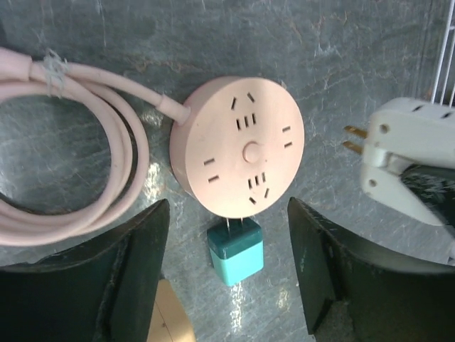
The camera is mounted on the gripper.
Input: The round pink socket at (238, 142) or the white plug at (405, 153): which is closer to the fingertips of the gripper?
Output: the round pink socket
Input: in the photo, does the teal cube at (234, 251) have to go down or up to get to the white plug at (405, 153)?
Output: up
Input: Benchmarked against the white plug at (405, 153), is the teal cube at (234, 251) farther or closer from the viewer's standpoint?
Output: farther
Input: Is the teal cube at (234, 251) positioned on the right or on the left of the white plug at (405, 153), as seen in the image?
Output: left
